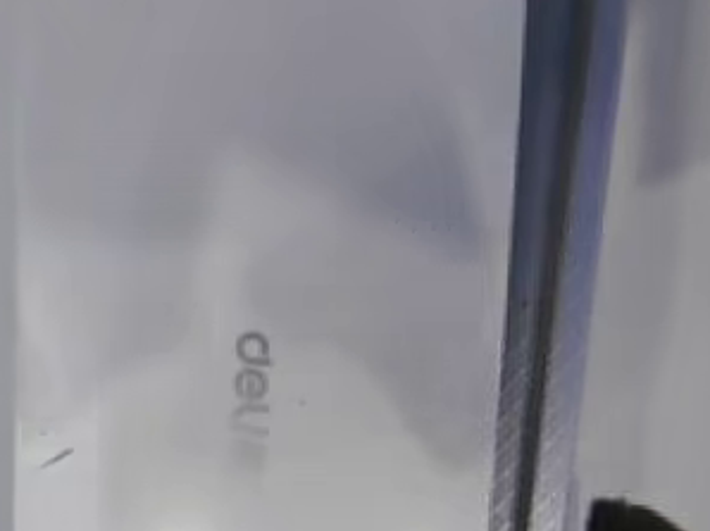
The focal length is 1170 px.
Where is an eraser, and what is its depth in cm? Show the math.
Location: (263, 284)
Endpoints: (18, 350), (496, 373)
Apparent size = √((496 - 18)² + (373 - 350)²) = 479 px
Actual size ≈ 5.9 cm
Distance from the camera = focal length · actual size / apparent size = 1170 · 5.9 / 479 = 14.4 cm
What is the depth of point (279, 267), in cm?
14.2
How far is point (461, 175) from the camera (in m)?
0.140
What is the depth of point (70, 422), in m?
0.146
